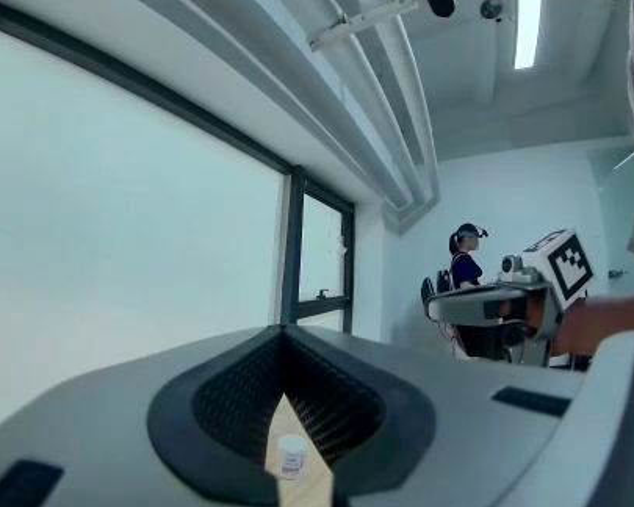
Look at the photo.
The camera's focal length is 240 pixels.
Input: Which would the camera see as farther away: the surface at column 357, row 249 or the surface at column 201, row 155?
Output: surface at column 357, row 249
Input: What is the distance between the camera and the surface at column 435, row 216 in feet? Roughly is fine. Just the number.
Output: 9
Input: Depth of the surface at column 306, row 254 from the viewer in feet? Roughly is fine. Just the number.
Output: 5
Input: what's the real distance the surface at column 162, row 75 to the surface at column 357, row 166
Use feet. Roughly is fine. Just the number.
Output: 4
